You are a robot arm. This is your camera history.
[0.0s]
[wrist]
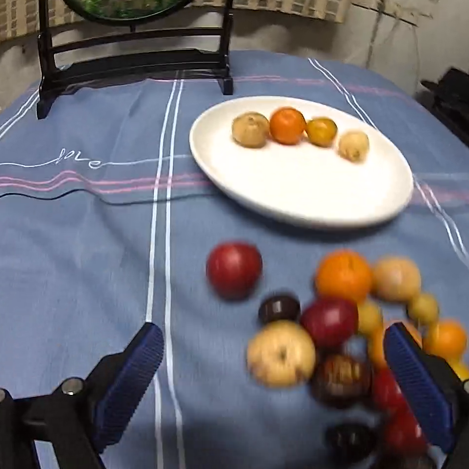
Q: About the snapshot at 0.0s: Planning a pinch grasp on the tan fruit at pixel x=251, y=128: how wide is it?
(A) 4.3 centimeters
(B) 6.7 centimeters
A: A
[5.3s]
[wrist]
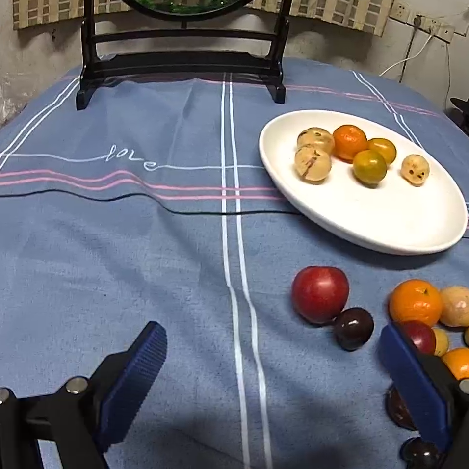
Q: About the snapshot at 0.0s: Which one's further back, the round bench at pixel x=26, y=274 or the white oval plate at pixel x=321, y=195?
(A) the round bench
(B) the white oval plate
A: B
